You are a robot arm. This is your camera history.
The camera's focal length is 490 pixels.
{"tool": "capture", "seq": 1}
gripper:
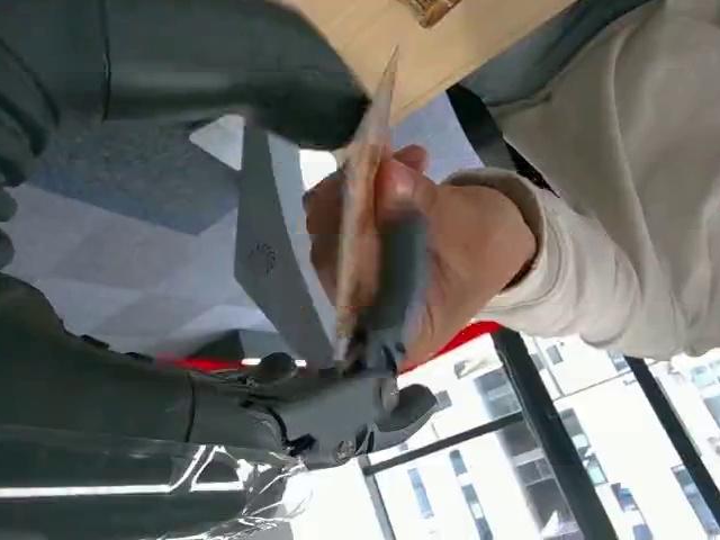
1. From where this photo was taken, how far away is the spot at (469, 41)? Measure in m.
0.52 metres
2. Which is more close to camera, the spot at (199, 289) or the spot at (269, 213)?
The spot at (269, 213)
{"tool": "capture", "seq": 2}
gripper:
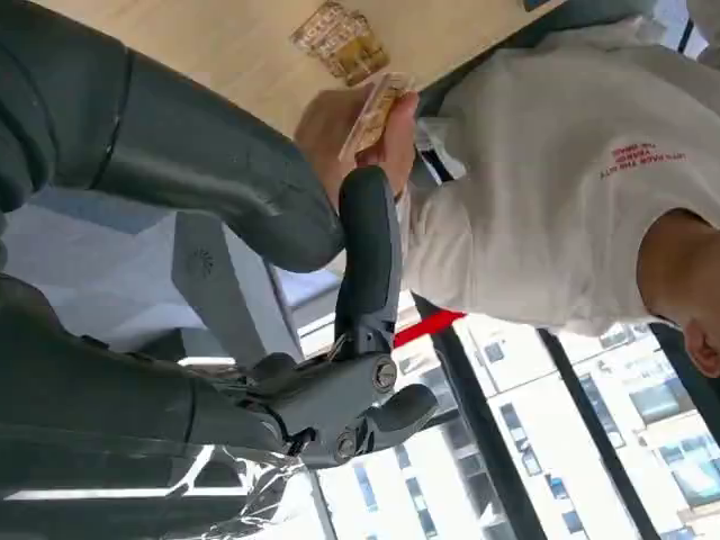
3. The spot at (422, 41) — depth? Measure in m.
0.53 metres
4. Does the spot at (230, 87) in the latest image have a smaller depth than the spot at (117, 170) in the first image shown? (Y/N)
Y
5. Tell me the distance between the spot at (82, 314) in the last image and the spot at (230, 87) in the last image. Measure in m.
2.29 metres
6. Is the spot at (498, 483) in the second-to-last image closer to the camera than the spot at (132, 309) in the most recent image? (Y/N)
N
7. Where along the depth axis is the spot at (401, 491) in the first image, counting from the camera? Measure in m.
3.60 metres
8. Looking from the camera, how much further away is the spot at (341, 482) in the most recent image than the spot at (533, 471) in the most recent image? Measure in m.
0.58 metres
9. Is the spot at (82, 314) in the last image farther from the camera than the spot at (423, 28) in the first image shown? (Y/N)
Y
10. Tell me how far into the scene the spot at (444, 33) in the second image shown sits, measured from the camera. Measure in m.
0.53 metres
